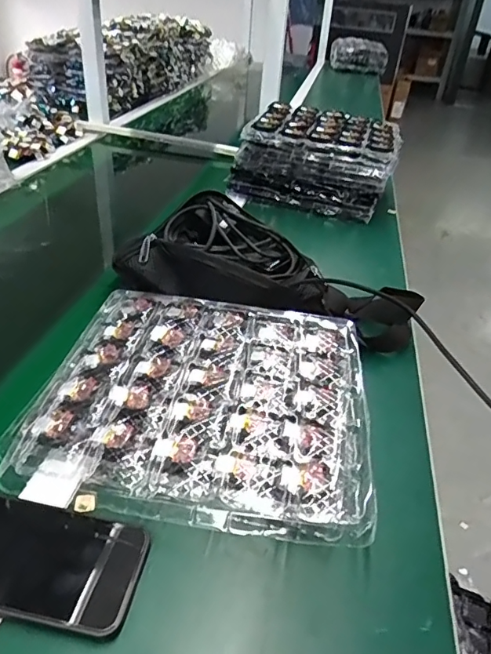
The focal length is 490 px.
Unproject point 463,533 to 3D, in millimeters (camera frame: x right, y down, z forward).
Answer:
(536, 509, 1202)

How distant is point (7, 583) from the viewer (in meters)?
0.325

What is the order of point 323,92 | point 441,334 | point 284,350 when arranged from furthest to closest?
point 323,92
point 441,334
point 284,350

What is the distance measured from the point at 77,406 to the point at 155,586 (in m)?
0.171

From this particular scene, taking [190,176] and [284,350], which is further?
[190,176]

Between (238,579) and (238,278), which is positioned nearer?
(238,579)

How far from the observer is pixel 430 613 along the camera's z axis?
1.133 feet

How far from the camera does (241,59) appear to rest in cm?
239.0

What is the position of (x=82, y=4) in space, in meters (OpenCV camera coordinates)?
(-0.383, -0.760, 1.150)

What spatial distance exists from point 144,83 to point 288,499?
64.15 inches

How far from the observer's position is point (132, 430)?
41.4 centimetres

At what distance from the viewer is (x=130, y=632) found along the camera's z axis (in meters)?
0.317

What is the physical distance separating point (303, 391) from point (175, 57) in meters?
1.765

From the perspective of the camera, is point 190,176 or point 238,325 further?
point 190,176

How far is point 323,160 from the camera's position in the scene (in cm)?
89.2

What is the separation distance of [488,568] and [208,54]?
2.180 metres

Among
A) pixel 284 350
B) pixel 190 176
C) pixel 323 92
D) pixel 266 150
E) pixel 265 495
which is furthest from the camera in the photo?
pixel 323 92

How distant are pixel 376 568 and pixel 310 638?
0.243ft

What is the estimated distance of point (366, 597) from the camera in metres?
0.354

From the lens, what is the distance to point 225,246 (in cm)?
59.9

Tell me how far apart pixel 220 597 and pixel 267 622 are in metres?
0.036

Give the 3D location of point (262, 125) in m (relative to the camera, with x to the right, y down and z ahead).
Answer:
(0.033, -0.391, 0.946)

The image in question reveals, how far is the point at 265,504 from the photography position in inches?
14.46
